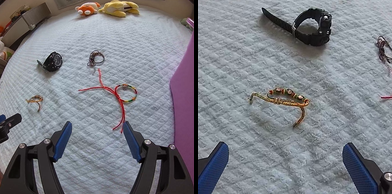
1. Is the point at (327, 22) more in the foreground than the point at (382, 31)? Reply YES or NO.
YES
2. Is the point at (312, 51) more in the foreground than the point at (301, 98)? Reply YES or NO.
NO
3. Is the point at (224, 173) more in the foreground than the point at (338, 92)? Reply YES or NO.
YES
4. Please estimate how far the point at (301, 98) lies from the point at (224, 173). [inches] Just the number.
5.7
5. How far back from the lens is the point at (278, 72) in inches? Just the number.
8.9
